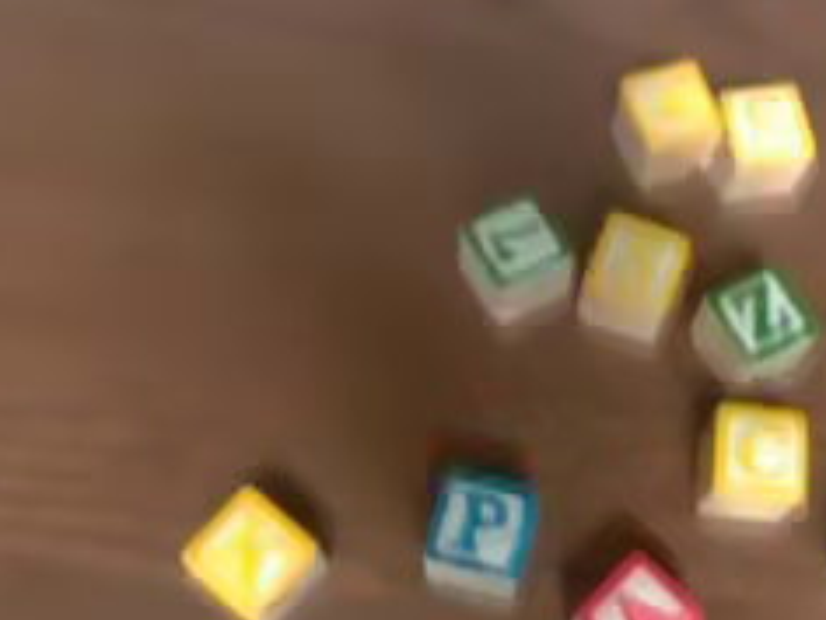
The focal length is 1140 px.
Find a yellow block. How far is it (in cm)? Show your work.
Location: (253, 555)
Edge pixels: (211, 522), (295, 596)
Size in the image = √((295 - 211)² + (596 - 522)²) = 112 px
True size ≈ 3.4 cm
Distance = focal length × true size / size in the image = 1140 × 3.4 / 112 = 34.6 cm
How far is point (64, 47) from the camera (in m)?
0.441
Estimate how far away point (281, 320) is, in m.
0.406
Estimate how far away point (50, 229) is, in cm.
41.2
